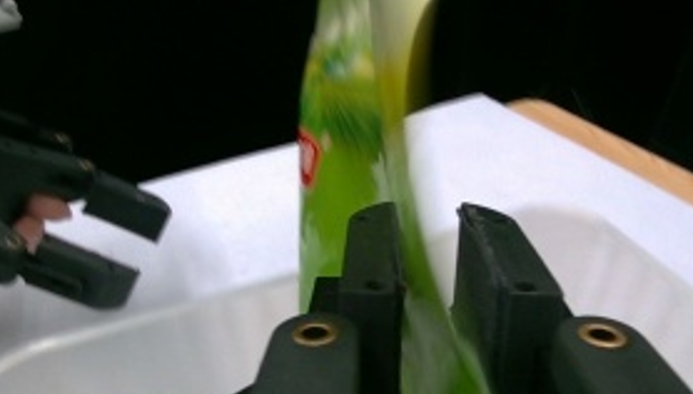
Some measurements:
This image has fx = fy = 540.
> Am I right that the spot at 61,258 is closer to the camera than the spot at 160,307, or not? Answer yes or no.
yes
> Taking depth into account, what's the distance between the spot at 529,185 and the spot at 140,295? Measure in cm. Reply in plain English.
Straight-line distance, the spot at 529,185 to the spot at 140,295: 28.3 cm.
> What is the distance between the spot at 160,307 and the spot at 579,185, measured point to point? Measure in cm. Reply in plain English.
The spot at 160,307 and the spot at 579,185 are 30.8 cm apart.
